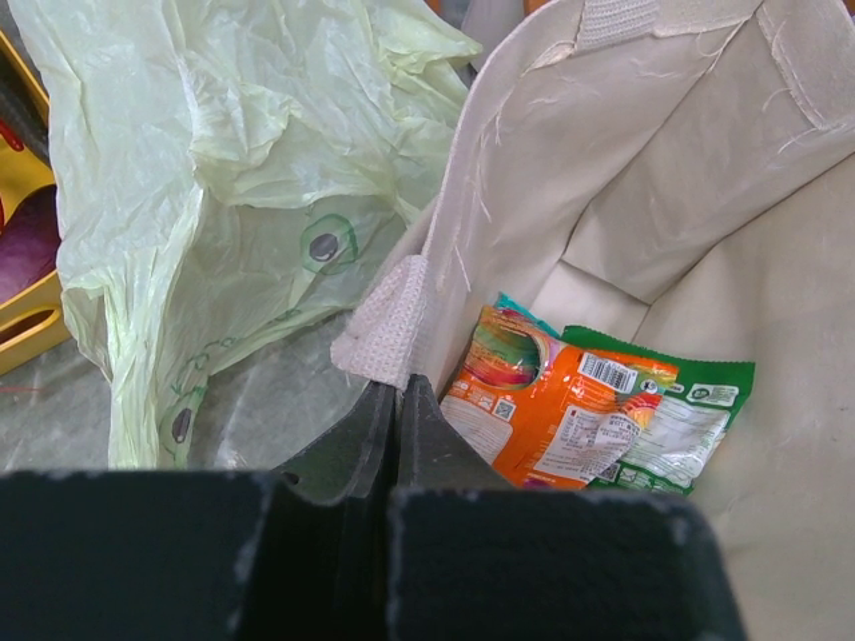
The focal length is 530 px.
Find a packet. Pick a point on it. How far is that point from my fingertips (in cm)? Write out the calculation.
Where the fingertips would meet: pixel (404, 386), depth ≈ 14.9 cm
Packet: pixel (551, 410), depth ≈ 32.8 cm
Ahead = object depth - fingertip depth = 32.8 - 14.9 = 17.9 cm
Right of the fingertips ≈ 8.5 cm
Down from the fingertips ≈ 3.7 cm
Straight-line distance = √(ahead² + right² + down²) = √(17.9² + 8.5² + 3.7²) = 20.2 cm
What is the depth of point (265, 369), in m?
0.394
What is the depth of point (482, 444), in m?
0.316
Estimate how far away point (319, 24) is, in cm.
33.7
